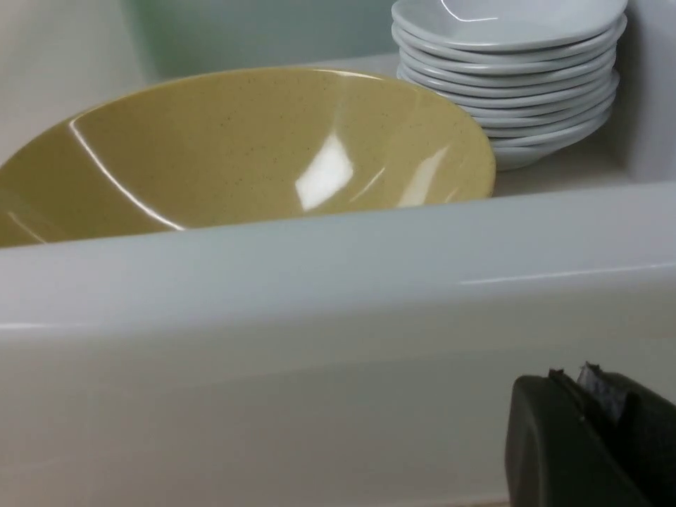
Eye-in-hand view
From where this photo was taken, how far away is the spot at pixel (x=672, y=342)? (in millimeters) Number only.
143
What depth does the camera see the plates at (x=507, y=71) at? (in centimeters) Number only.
35.6
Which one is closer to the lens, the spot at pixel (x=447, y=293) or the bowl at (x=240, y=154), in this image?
spot at pixel (x=447, y=293)
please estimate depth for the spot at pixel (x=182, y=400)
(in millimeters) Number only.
149
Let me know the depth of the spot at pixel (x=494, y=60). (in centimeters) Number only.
35.7
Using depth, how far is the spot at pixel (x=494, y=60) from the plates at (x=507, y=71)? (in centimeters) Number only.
0.9
